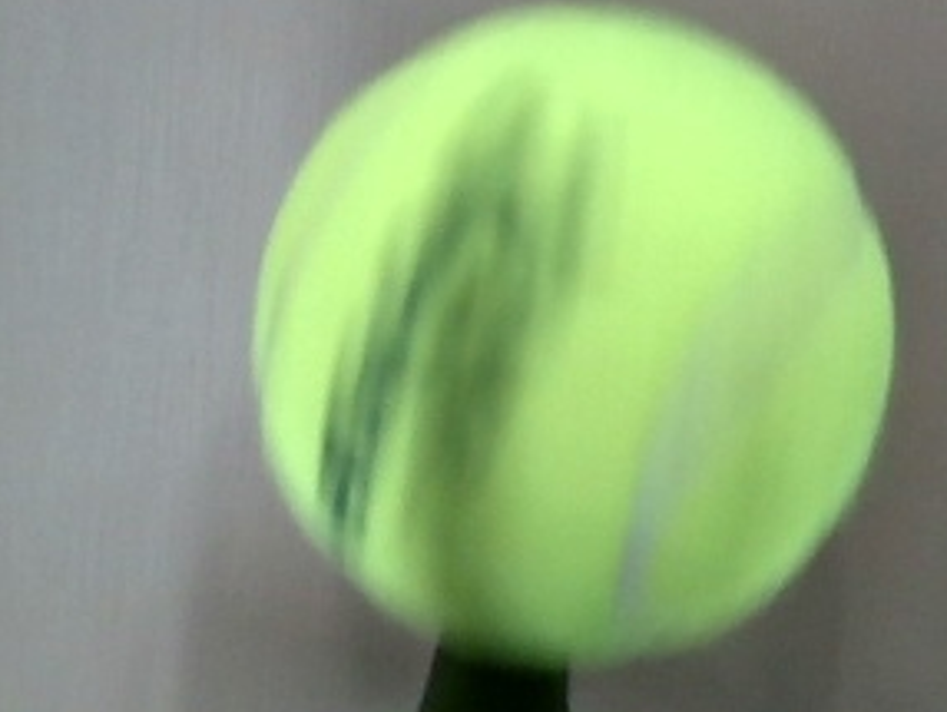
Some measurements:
Would the tennis ball make it through a 4 inches-wide passage?
A. Yes B. No
A
Find the distance between the tennis ball and the camera.
A. 5.2 inches B. 8.9 inches
A
